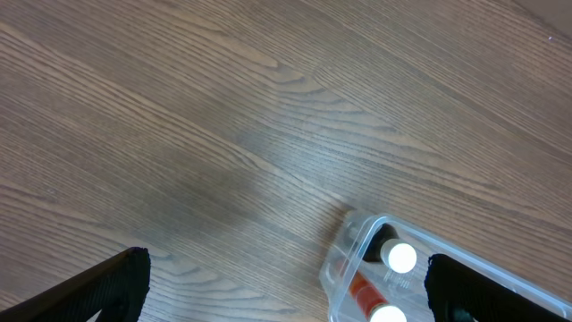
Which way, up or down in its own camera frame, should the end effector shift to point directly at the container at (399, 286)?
Down
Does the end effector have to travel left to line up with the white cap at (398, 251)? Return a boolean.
False
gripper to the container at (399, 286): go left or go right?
Right
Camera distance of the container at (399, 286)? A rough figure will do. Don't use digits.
Forty-one centimetres
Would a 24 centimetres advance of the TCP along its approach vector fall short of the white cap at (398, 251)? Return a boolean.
False
